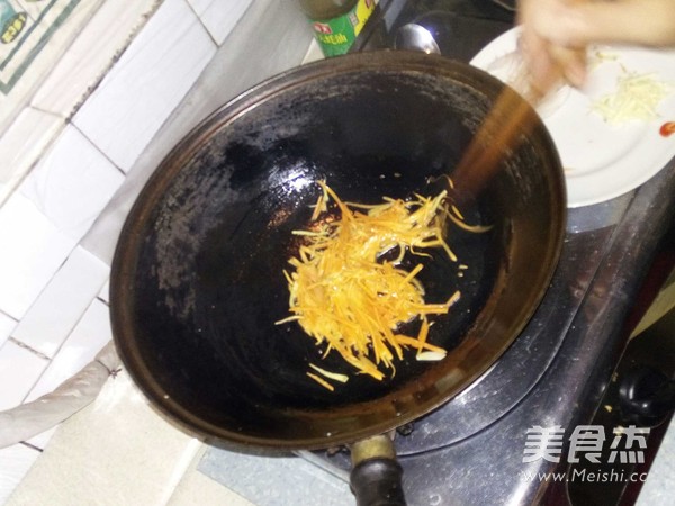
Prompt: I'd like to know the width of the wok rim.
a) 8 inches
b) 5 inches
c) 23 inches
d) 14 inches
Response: d

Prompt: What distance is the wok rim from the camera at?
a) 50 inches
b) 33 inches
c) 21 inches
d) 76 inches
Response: b

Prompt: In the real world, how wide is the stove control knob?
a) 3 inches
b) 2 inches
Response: b

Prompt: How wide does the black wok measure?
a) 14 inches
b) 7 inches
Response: a

